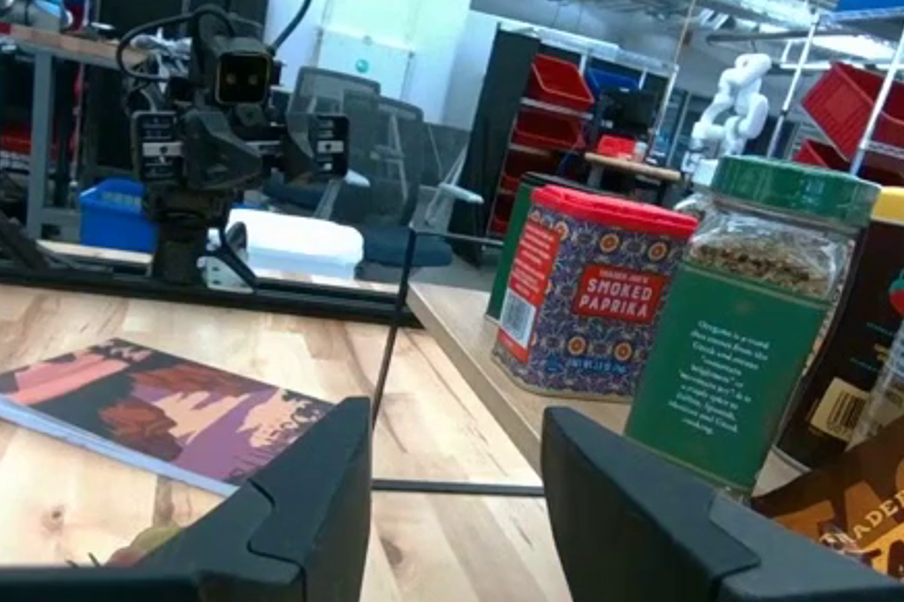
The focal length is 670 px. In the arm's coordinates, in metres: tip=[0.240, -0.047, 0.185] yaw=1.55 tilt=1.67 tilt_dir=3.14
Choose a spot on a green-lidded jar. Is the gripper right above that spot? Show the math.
Green-lidded jar: at (751, 301)
Going straight down, the gripper lands: below the picture
Error right in the picture ~ 0.090 m
Error up in the picture ~ 0.089 m
Picture right, in the arm's axes = (cos(yaw), sin(yaw)) = (cos(1.55), sin(1.55)) = (0.021, 1.000)
Picture up, in the arm's axes = (-sin(yaw), cos(yaw)) = (-1.000, 0.021)
Move = error right * picture right + error up * picture up = 0.090 * (0.021, 1.000) + 0.089 * (-1.000, 0.021) = (-0.087, 0.092) m
Target = tip + move = (0.240, -0.047) + (-0.087, 0.092) = (0.153, 0.045) m
Length of the move = sqrt((-0.087)**2 + 0.092**2) = 0.127 m
Lined up (within 0.02 m)? 0.127 >= 0.02, so no
